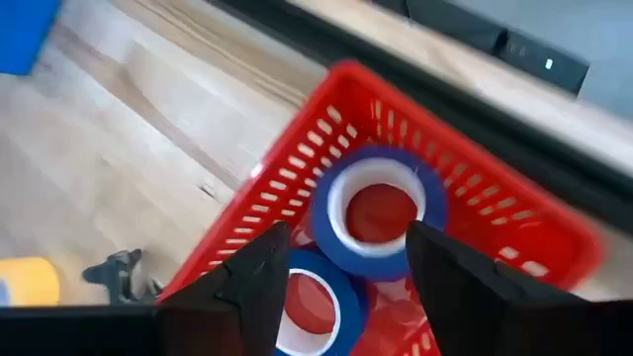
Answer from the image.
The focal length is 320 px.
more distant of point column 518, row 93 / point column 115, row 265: point column 115, row 265
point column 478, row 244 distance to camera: 15.5 centimetres
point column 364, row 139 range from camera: 17.6 centimetres
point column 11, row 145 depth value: 27.7 centimetres
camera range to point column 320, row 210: 15.2 centimetres
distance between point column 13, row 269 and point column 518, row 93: 34.0 centimetres
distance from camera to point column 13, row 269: 22.8 centimetres
